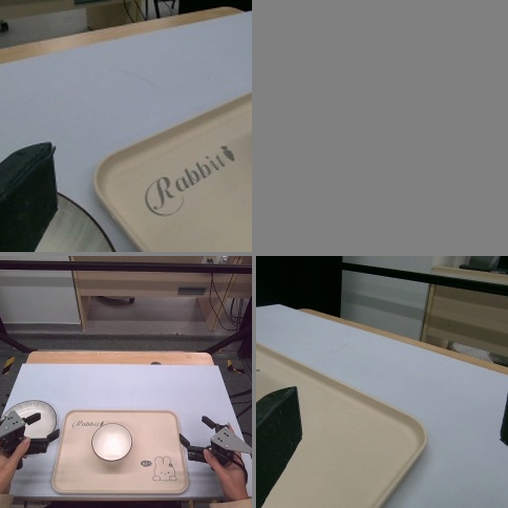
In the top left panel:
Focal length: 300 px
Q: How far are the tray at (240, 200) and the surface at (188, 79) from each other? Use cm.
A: 19.3 cm
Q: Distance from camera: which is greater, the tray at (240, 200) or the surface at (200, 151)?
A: the surface at (200, 151)
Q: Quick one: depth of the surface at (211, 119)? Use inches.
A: 11.7 in
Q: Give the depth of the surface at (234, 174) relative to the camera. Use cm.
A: 24.0 cm
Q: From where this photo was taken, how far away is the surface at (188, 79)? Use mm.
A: 373 mm
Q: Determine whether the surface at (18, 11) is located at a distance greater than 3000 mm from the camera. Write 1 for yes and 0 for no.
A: 0
